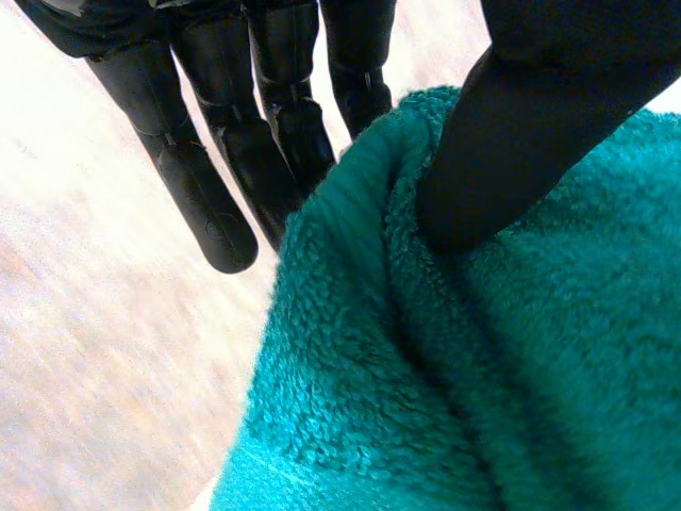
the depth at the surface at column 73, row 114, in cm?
55.1 cm
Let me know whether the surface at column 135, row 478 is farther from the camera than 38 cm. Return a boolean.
True
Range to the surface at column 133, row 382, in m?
0.575 m
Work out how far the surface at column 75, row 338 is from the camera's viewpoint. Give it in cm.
55.0 cm
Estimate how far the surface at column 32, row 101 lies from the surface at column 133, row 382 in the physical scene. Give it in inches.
15.5 in
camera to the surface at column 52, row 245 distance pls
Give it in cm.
54.0 cm
